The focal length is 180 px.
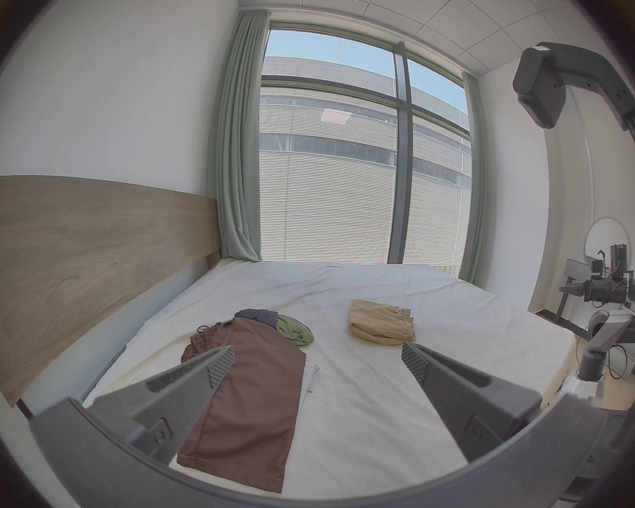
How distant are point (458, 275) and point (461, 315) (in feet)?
5.180

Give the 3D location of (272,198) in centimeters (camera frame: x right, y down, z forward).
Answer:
(-38.3, -47.1, 147.2)

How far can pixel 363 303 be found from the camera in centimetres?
73.7

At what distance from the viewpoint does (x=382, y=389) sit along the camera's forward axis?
0.360 meters

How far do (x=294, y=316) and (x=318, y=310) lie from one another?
4.15 inches

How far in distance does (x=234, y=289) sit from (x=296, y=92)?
1.763 m

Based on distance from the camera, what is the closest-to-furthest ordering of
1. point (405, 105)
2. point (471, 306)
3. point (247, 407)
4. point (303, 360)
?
point (247, 407), point (303, 360), point (471, 306), point (405, 105)

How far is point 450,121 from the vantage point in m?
1.538

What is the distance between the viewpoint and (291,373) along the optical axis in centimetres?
37.5

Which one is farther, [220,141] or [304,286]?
[220,141]

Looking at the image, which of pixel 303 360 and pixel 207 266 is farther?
pixel 207 266

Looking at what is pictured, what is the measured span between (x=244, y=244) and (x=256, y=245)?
0.371 feet

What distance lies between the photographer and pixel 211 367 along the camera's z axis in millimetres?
68

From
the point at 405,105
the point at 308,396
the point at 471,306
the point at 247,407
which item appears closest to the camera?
the point at 247,407

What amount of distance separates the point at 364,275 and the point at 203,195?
127.4 centimetres

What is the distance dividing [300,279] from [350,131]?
143.7 centimetres

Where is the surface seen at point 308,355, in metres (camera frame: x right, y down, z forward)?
(-0.027, 0.294, 0.480)

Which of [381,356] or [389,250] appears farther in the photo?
[389,250]

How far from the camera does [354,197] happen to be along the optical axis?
161.7cm

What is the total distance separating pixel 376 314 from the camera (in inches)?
24.78

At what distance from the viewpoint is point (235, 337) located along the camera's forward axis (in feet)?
1.398

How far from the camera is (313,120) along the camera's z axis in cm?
140.9

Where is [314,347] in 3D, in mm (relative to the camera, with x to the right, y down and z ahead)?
(-9, 286, 512)
